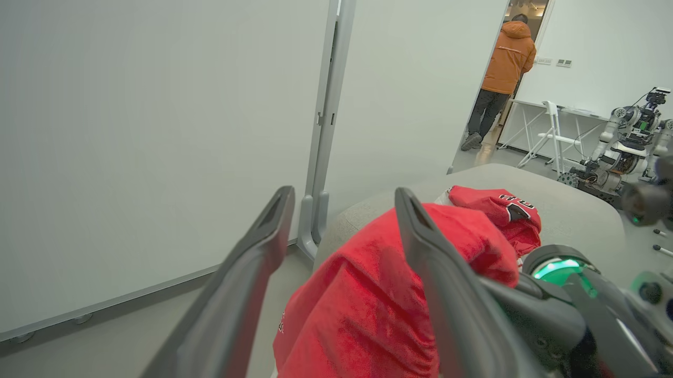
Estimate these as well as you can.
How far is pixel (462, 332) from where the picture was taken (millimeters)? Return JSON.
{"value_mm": 58}
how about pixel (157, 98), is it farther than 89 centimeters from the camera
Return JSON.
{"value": false}
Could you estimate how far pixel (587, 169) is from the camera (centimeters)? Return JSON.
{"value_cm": 220.1}
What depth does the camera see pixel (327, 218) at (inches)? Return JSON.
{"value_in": 36.7}
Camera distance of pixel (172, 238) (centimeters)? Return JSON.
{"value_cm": 58.1}
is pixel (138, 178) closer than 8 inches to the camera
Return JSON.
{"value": false}
